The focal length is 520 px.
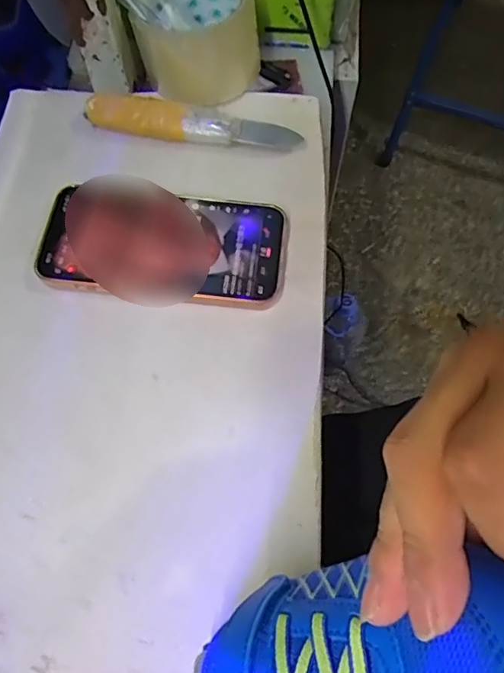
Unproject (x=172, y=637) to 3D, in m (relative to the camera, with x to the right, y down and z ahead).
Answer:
(-0.042, 0.160, 0.283)

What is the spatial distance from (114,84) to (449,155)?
1083mm

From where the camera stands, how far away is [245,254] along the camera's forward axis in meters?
0.35

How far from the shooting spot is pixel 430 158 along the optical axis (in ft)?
4.19

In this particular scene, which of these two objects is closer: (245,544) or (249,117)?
(245,544)

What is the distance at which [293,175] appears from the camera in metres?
0.39

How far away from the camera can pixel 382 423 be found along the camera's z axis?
54.1 centimetres

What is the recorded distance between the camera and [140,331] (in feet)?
1.14

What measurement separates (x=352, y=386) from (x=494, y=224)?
525mm

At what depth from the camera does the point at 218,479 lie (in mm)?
313

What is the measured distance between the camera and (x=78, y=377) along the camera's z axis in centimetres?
33.6

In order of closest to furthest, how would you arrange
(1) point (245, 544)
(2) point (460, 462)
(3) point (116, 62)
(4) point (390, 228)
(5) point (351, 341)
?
1. (2) point (460, 462)
2. (1) point (245, 544)
3. (3) point (116, 62)
4. (5) point (351, 341)
5. (4) point (390, 228)

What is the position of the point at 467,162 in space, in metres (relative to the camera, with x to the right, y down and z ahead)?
(0.526, -0.423, 1.265)

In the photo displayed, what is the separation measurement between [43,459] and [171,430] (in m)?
0.08

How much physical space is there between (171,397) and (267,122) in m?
0.22

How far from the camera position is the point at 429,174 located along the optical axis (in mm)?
1252

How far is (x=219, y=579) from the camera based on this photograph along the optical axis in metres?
0.29

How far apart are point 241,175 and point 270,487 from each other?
22.2cm

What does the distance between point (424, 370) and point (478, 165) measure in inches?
21.77

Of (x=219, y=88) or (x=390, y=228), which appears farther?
(x=390, y=228)

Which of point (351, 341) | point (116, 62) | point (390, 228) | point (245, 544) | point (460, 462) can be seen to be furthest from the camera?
point (390, 228)

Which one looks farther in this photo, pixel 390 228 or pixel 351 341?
pixel 390 228

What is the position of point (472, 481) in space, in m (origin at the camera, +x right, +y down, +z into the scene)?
(0.054, 0.036, 0.130)
